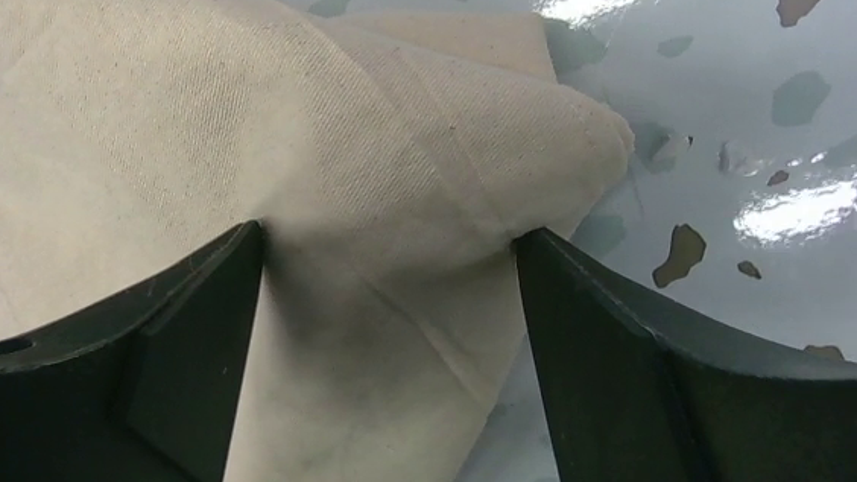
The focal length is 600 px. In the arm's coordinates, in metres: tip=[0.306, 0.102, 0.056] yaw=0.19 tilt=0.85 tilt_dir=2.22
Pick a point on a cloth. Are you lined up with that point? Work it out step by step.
Cloth: pixel (98, 117)
Going straight down, the gripper lands at: (389, 237)
Offset right in the picture ≈ -0.073 m
Offset up in the picture ≈ 0.029 m
Picture right, in the arm's axes = (cos(yaw), sin(yaw)) = (cos(0.19), sin(0.19)) = (0.982, 0.189)
Picture up, in the arm's axes = (-sin(yaw), cos(yaw)) = (-0.189, 0.982)
Move = offset right × picture right + offset up × picture up = -0.073 × (0.982, 0.189) + 0.029 × (-0.189, 0.982) = (-0.077, 0.015) m
Goal = tip + move = (0.306, 0.102) + (-0.077, 0.015) = (0.229, 0.117) m
Length of the move = √((-0.077)² + 0.015²) = 0.078 m
Lined up (within 0.02 m)? 0.078 ≥ 0.02, so no
